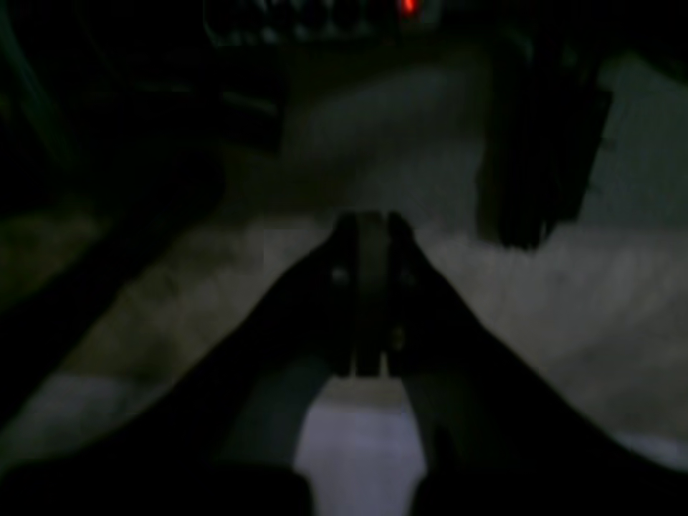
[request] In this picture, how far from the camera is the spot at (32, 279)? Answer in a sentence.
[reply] From the viewpoint of this photo, the spot at (32, 279) is 975 millimetres away.
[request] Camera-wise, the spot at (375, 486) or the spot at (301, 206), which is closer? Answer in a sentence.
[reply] Of the spot at (375, 486) and the spot at (301, 206), the camera is closer to the spot at (301, 206).
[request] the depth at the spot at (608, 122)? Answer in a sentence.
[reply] In camera coordinates, the spot at (608, 122) has a depth of 586 millimetres.
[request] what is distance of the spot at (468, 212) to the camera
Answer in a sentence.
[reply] The spot at (468, 212) is at a depth of 712 millimetres.
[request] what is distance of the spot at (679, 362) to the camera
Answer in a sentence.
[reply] The depth of the spot at (679, 362) is 821 millimetres.
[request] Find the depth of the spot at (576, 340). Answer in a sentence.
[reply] From the lens, the spot at (576, 340) is about 837 millimetres away.
